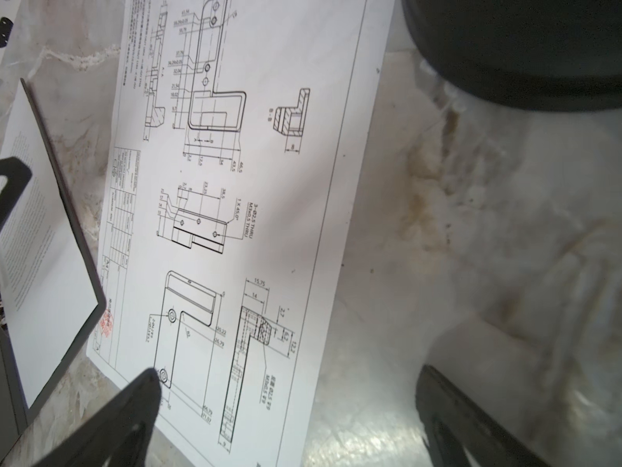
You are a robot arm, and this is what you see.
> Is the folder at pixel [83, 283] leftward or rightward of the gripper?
left
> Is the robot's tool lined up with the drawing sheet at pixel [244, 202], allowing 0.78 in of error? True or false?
False
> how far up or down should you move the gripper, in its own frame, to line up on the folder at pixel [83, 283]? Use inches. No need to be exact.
down: 2
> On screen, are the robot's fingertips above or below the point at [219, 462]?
Above
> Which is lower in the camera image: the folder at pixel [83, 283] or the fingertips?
The fingertips
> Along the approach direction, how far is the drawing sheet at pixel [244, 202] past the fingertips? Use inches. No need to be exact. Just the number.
3
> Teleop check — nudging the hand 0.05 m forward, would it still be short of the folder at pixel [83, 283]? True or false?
True
